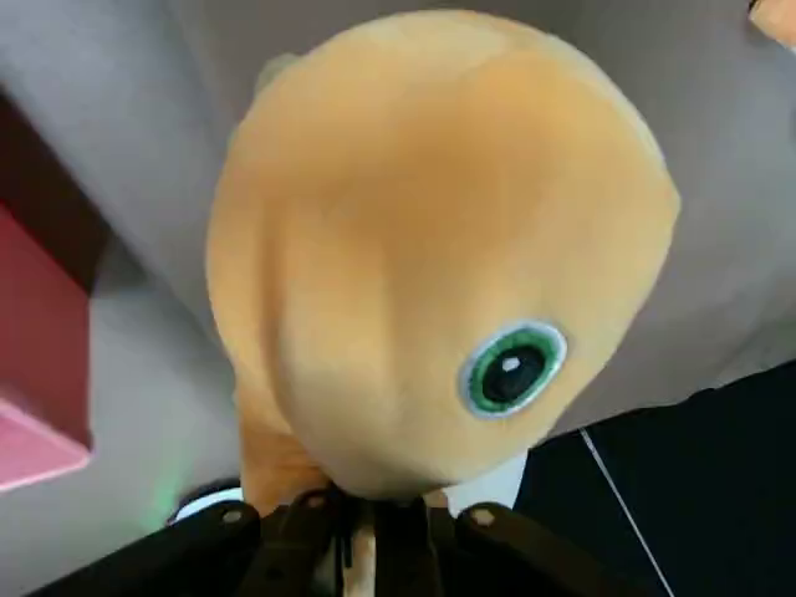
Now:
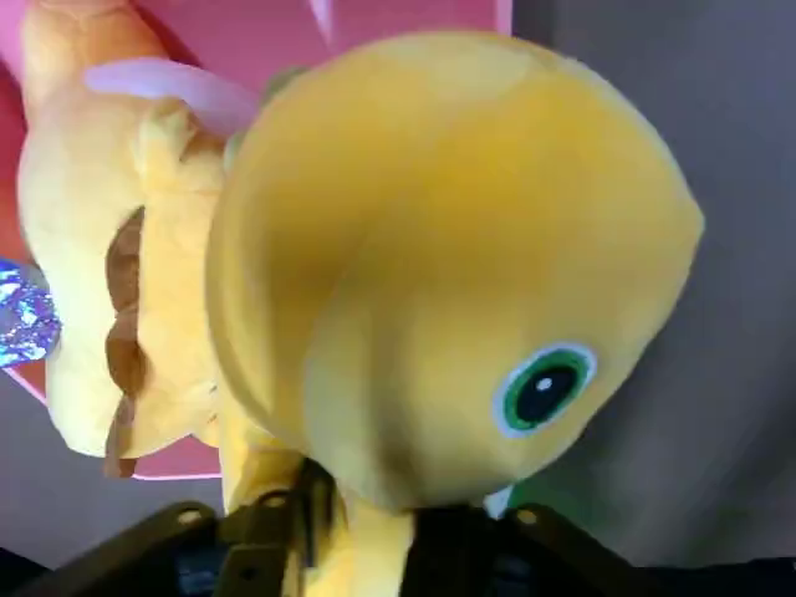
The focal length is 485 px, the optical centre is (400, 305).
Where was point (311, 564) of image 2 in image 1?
moved
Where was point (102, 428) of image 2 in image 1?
out of view
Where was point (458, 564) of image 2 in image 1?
on the gripper
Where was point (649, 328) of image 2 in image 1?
moved
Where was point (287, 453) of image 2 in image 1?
moved
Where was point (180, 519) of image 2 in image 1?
on the gripper
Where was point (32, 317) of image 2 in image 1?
out of view
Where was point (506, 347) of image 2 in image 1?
moved
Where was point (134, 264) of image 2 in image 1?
out of view
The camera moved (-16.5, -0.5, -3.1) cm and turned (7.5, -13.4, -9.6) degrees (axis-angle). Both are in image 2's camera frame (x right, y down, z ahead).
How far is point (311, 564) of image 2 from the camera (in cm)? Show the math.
Match in image 1: it moved, so can't triangulate
Estimated depth ≈ 12.3 cm
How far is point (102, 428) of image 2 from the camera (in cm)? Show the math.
Match in image 1: out of view, so can't triangulate
Estimated depth ≈ 22.4 cm
